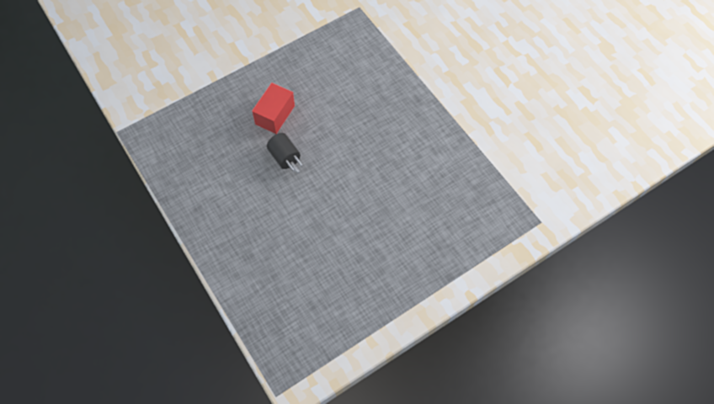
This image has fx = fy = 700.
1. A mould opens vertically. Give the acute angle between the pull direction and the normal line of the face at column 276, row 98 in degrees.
0 degrees
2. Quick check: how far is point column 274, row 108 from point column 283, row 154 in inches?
3 inches
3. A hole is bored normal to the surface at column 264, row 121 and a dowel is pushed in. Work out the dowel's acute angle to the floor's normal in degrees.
89 degrees
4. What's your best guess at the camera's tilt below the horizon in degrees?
65 degrees
